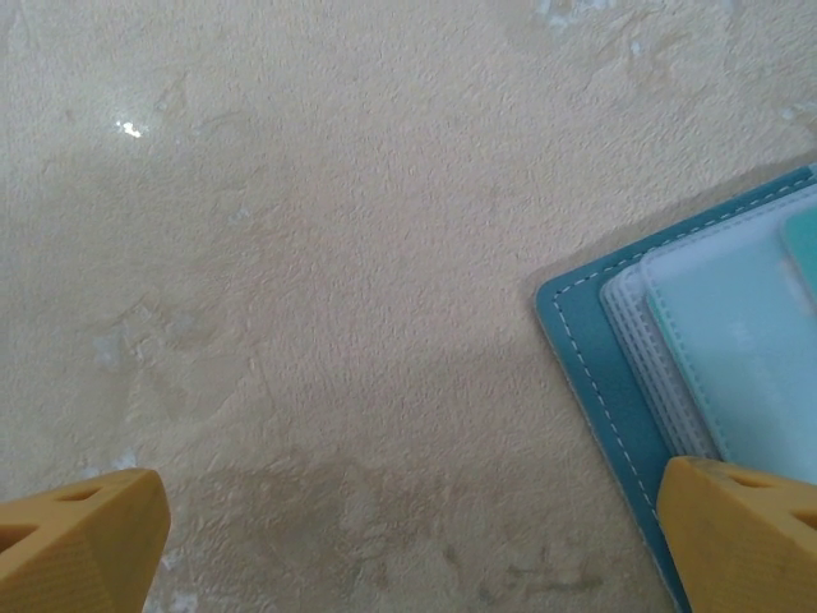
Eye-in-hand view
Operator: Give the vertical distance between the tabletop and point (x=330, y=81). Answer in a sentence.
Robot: Its height is 0.0 cm.
